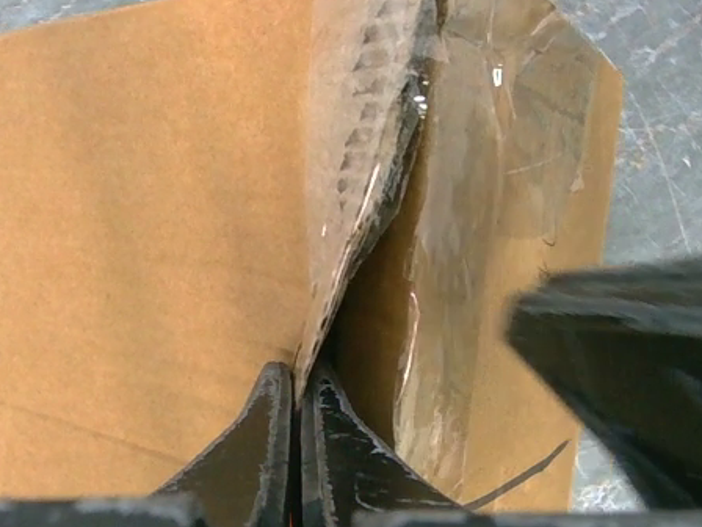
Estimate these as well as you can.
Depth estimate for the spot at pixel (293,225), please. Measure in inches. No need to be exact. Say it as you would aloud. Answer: Five inches.
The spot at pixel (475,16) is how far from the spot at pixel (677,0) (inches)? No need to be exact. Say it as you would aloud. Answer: Nine inches.
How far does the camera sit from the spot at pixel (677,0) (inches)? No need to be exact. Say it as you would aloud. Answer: Twelve inches.
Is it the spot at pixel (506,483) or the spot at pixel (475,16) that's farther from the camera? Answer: The spot at pixel (506,483).
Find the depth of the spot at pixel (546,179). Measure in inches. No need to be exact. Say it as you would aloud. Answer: Six inches.
